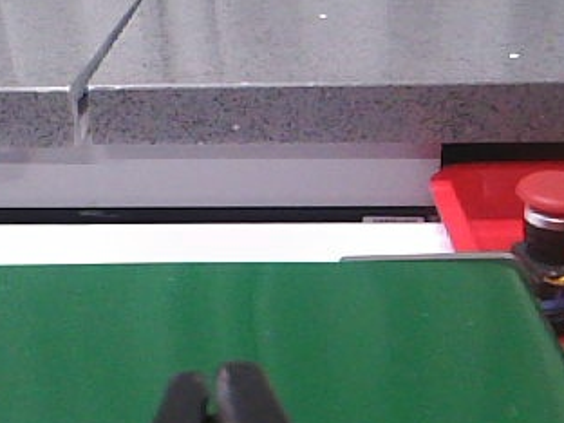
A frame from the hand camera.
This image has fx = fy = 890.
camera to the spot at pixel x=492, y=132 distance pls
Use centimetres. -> 53.8 centimetres
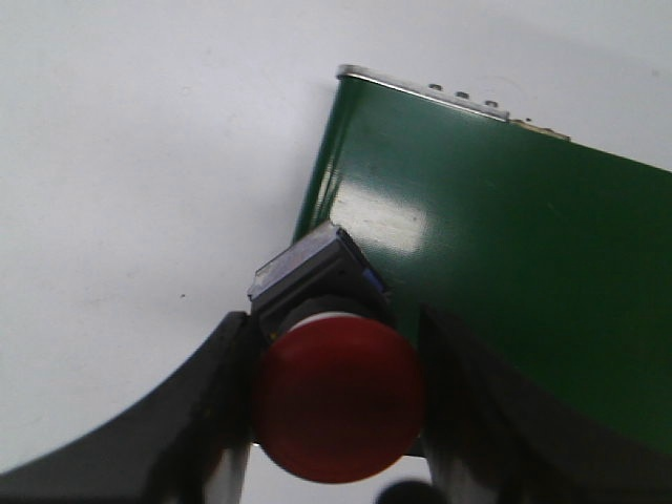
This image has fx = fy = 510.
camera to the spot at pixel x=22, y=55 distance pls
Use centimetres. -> 28.8 centimetres
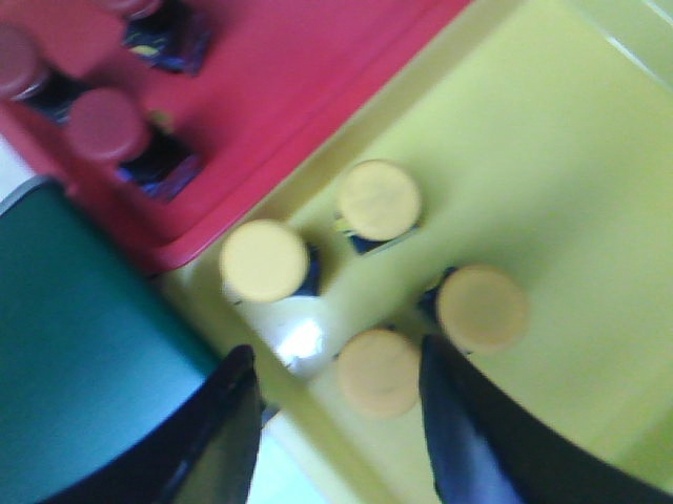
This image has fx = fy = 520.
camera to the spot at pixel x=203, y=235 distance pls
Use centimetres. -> 28.0 centimetres
